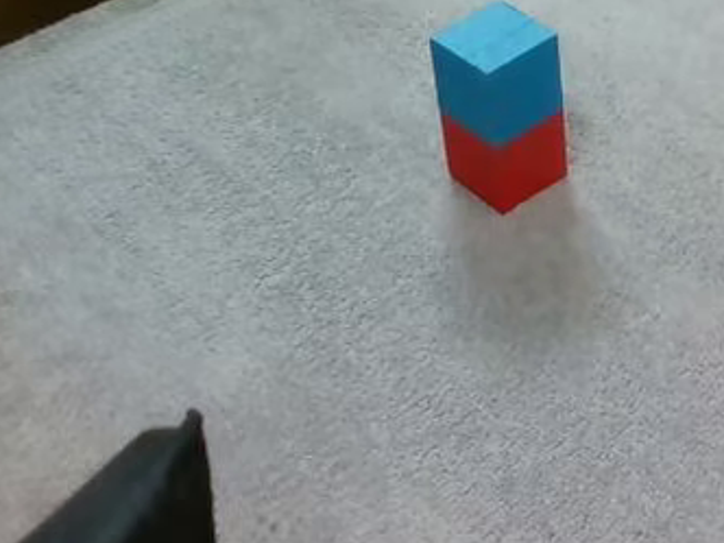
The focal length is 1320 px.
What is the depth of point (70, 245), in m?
0.601
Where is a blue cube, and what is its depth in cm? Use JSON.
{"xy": [498, 73], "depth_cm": 54.1}
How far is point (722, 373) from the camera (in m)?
0.505
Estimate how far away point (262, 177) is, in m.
0.623
